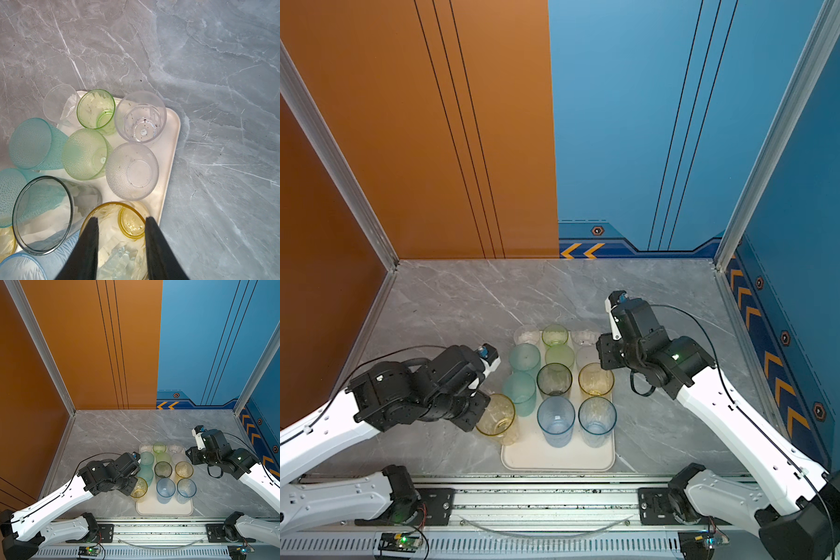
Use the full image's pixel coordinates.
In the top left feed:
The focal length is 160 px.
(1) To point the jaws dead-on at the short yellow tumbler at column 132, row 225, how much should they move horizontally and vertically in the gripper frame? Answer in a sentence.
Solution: Relative to where the gripper currently aims, the short yellow tumbler at column 132, row 225 lies 1.8 cm right and 18.3 cm down.
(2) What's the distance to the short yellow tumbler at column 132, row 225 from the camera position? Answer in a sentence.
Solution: The short yellow tumbler at column 132, row 225 has a depth from the camera of 29.2 cm.
